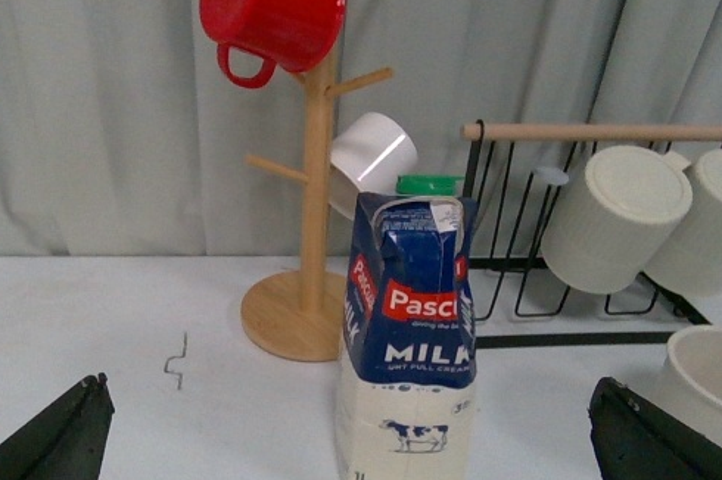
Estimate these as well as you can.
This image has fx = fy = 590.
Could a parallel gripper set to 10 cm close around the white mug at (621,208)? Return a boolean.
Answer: True
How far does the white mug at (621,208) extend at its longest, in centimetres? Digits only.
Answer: 12.0
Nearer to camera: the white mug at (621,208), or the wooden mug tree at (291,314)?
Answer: white mug
